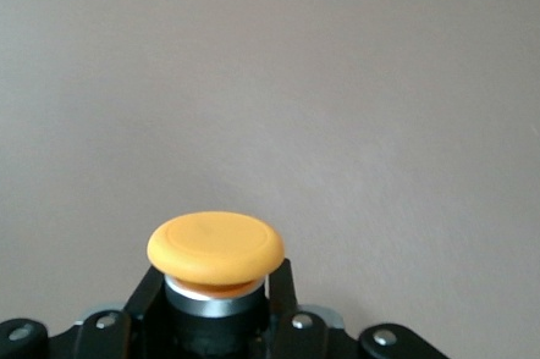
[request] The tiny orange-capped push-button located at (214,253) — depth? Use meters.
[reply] 0.123 m
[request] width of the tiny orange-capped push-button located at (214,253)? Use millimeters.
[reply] 37 mm
